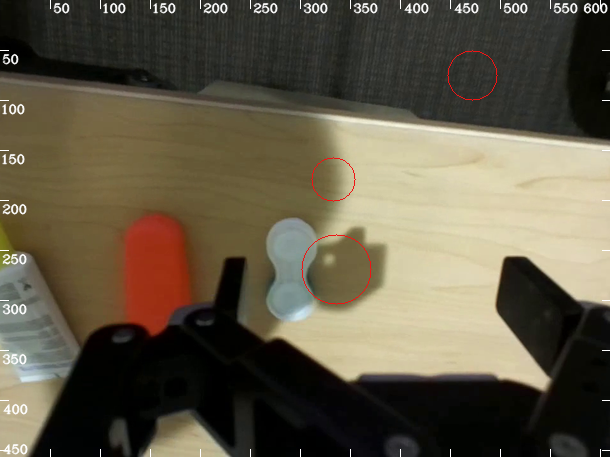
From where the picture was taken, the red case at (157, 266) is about 27cm away.
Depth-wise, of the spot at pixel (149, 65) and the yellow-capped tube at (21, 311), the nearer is the yellow-capped tube at (21, 311).
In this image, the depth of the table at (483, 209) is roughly 28cm.
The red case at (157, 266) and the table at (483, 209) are 20cm apart.
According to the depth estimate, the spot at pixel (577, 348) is 10cm from the camera.
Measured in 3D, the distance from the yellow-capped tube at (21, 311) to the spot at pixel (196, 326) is 22cm.
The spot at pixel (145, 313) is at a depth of 28cm.
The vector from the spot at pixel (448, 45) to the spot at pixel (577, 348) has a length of 99cm.
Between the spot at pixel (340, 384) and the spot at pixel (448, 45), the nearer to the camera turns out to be the spot at pixel (340, 384).
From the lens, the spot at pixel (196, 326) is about 11cm away.
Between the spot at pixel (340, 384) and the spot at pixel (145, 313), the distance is 22cm.
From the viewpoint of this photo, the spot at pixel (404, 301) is 31cm away.
